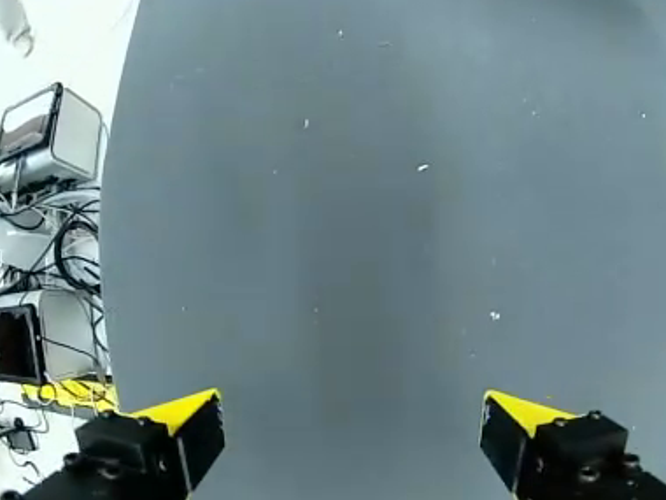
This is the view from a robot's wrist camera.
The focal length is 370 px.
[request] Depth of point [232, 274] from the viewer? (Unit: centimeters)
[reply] Around 21.0 cm
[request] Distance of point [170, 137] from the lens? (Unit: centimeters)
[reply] Around 22.3 cm
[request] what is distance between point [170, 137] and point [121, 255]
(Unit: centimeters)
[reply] Around 8.4 cm
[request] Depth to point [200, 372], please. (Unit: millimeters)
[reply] Around 205 mm
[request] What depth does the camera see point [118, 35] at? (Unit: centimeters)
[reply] Around 115.5 cm
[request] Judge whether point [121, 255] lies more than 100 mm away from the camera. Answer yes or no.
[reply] Yes
